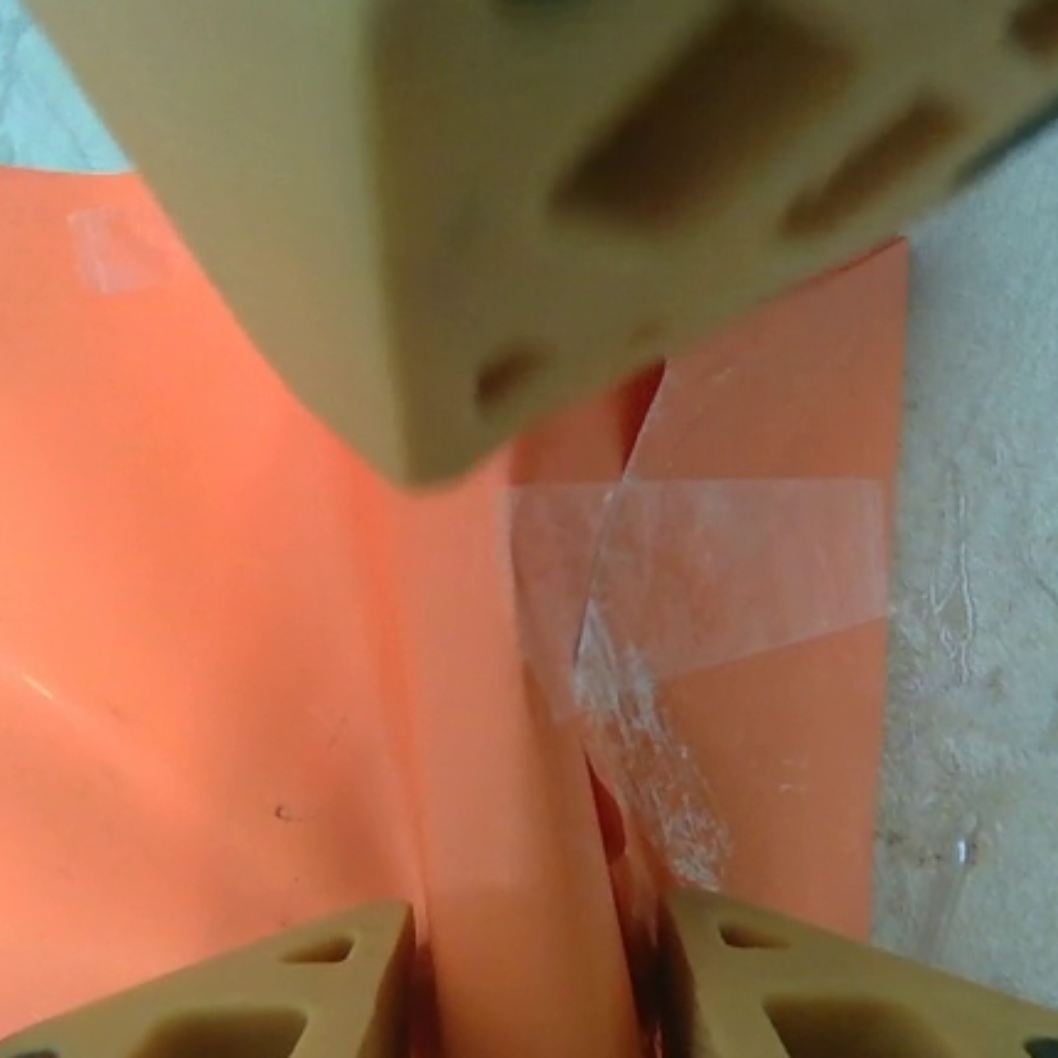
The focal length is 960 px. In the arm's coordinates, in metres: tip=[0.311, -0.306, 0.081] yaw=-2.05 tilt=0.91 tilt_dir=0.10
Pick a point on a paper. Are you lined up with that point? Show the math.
Paper: at (116, 542)
Spot straight below the gripper: (532, 934)
Gap right in the picture ~ -0.053 m
Gap up in the picture ~ 0.045 m
Picture right, in the arm's axes = (cos(yaw), sin(yaw)) = (cos(-2.05), sin(-2.05)) = (-0.461, -0.887)
Picture up, in the arm's axes = (-sin(yaw), cos(yaw)) = (0.887, -0.461)
Move = gap right * picture right + gap up * picture up = -0.053 * (-0.461, -0.887) + 0.045 * (0.887, -0.461) = (0.064, 0.026) m
New position = tip + move = (0.311, -0.306) + (0.064, 0.026) = (0.375, -0.280) m
Length of the move = sqrt(0.064**2 + 0.026**2) = 0.069 m
Lined up (within 0.02 m)? 0.069 >= 0.02, so no
